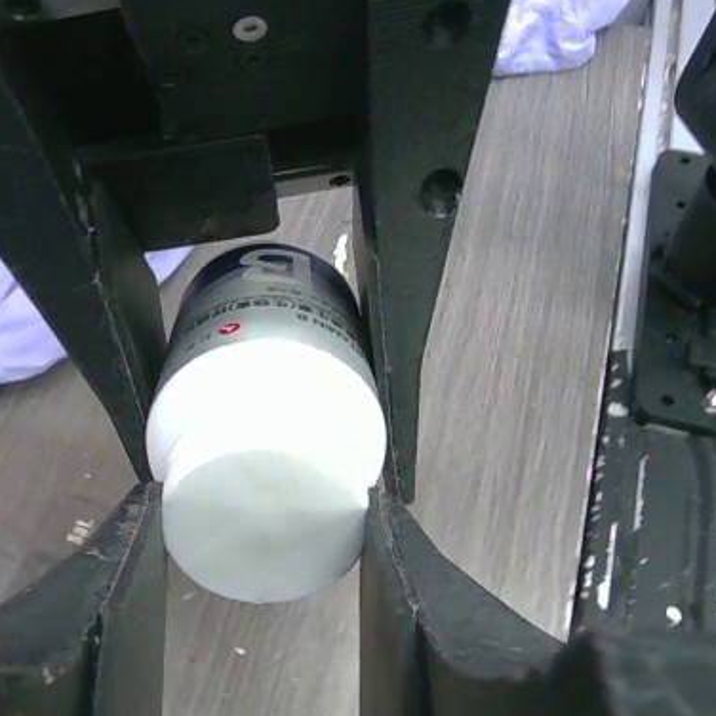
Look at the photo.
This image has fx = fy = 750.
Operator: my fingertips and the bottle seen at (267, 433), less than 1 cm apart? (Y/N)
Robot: N
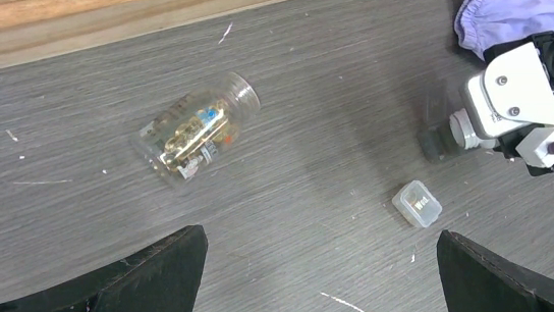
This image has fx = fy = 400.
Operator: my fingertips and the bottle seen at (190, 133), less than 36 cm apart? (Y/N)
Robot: Y
